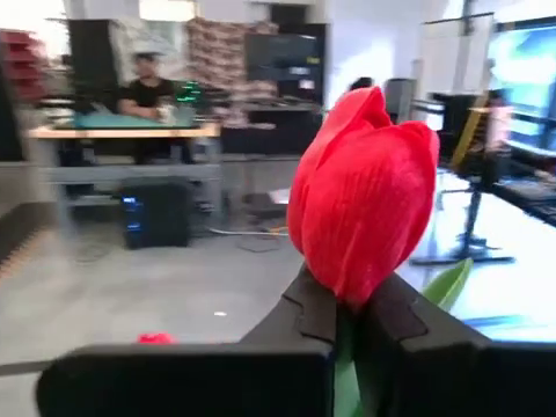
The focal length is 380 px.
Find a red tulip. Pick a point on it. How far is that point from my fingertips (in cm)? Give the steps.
Where the fingertips would meet: pixel (332, 269), depth: about 10.9 cm
Red tulip: pixel (365, 175), depth: about 8.1 cm
Forward = object depth - fingertip depth = 8.1 - 10.9 = -2.8 cm
Right of the fingertips: about 0.4 cm
Down from the fingertips: about -2.5 cm
Straight-line distance = sqrt(forward^2 + right^2 + down^2) = sqrt((-2.8)^2 + 0.4^2 + (-2.5)^2) = 3.8 cm
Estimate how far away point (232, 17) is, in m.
4.111
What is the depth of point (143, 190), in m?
2.535
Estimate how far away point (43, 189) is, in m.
3.683
